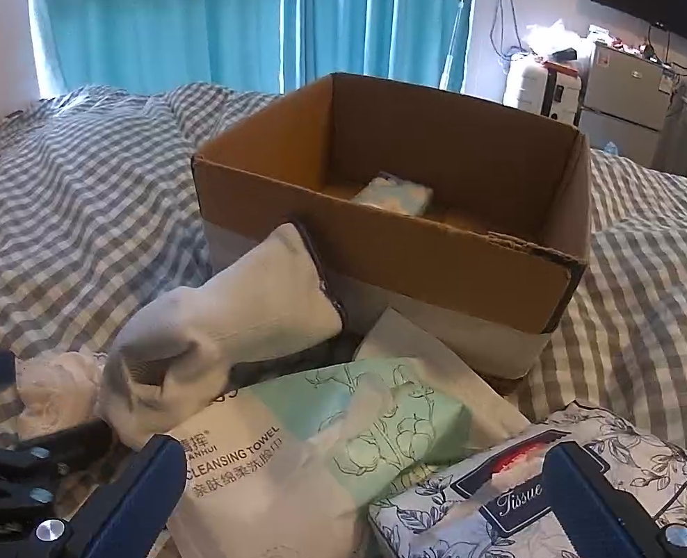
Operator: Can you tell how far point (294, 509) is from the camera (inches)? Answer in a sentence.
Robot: Looking through the camera, point (294, 509) is about 5.7 in away.
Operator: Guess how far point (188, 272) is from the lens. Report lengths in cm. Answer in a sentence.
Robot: Looking through the camera, point (188, 272) is about 31.0 cm away.
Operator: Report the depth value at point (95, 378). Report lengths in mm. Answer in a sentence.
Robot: In this image, the depth of point (95, 378) is roughly 191 mm.
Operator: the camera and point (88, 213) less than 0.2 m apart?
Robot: no
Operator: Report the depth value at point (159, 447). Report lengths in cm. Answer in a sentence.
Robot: The range from the camera to point (159, 447) is 9.2 cm.
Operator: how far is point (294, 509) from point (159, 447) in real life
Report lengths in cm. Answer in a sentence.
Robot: distance from point (159, 447) to point (294, 509) is roughly 7.5 cm
